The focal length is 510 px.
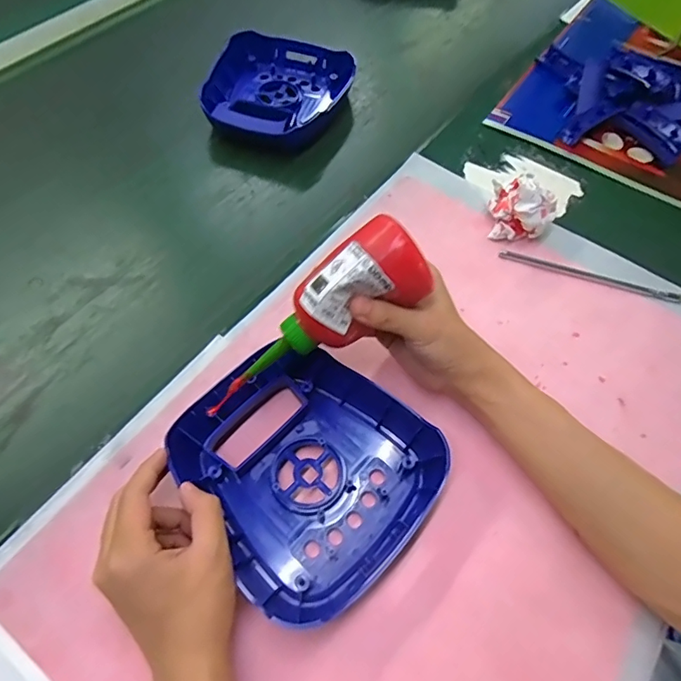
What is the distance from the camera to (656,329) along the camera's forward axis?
0.482 metres

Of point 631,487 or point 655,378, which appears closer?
point 631,487

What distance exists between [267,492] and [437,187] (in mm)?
375

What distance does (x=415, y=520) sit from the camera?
0.370m

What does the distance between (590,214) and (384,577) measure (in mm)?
430

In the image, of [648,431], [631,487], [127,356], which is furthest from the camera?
[127,356]

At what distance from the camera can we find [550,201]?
0.504m

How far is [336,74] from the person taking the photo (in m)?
0.651

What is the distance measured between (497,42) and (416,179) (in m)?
0.341

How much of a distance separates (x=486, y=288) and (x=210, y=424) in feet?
0.939

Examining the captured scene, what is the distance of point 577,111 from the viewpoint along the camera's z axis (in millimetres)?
638

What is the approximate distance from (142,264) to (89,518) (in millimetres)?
252

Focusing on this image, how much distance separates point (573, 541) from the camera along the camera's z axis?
370 mm

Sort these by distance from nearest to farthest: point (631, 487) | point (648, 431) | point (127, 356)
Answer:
point (631, 487)
point (648, 431)
point (127, 356)

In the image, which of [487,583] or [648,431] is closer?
[487,583]

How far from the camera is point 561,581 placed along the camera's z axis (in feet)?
1.175

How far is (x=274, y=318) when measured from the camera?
46.6 centimetres

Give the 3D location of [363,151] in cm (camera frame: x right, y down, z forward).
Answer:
(2.9, -23.3, 62.5)

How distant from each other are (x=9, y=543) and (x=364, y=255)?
325mm

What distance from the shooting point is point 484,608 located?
0.347 meters

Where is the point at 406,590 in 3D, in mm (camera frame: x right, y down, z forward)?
(45, 173, 349)

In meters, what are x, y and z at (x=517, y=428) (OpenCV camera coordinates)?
(0.131, 0.066, 0.374)
